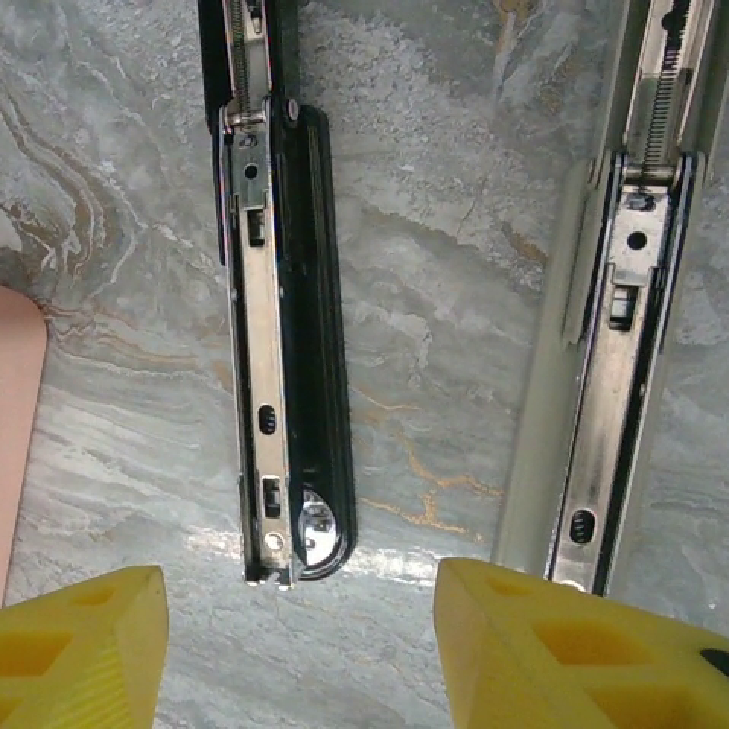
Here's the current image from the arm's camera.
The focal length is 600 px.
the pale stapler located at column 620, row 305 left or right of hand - right
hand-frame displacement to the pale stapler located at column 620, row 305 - 7.7 centimeters right; 2.5 centimeters up; 6.4 centimeters forward
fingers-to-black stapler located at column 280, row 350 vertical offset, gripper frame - 0.4 centimeters up
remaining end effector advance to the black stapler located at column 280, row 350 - 8.5 centimeters
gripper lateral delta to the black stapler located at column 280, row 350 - 0.5 centimeters left
